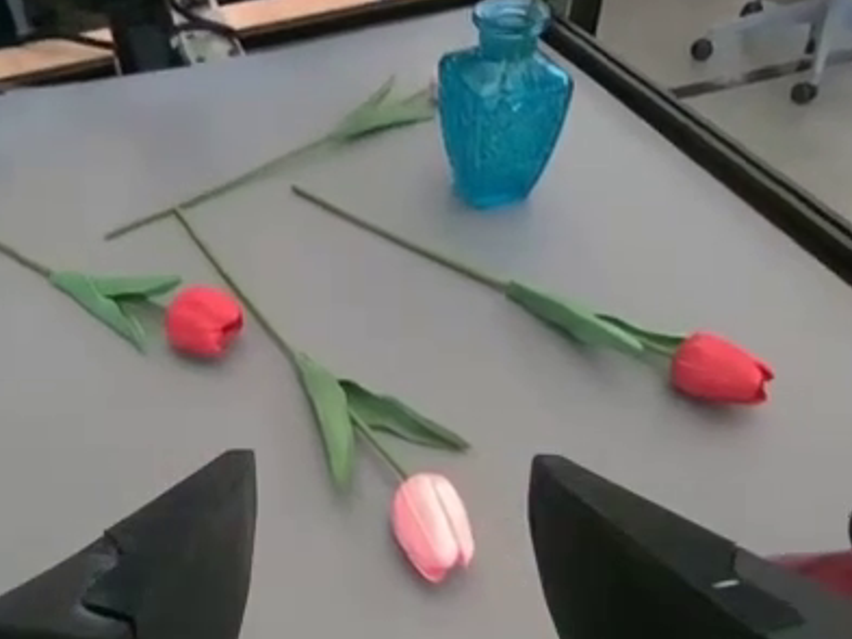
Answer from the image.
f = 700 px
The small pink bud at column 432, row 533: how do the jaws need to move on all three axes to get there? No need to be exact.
right: 32 millimeters, down: 121 millimeters, forward: 160 millimeters
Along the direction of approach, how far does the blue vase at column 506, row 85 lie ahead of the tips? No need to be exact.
about 356 millimeters
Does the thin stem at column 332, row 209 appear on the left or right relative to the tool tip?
left
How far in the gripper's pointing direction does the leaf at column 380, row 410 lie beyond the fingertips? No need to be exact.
about 240 millimeters
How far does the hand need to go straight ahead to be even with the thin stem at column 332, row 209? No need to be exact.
about 410 millimeters
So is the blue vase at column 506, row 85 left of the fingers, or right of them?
right
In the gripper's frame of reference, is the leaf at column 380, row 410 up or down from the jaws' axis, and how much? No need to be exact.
down: 100 millimeters
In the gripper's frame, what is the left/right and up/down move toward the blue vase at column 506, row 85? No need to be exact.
right: 93 millimeters, up: 62 millimeters
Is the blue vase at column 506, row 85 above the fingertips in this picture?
yes
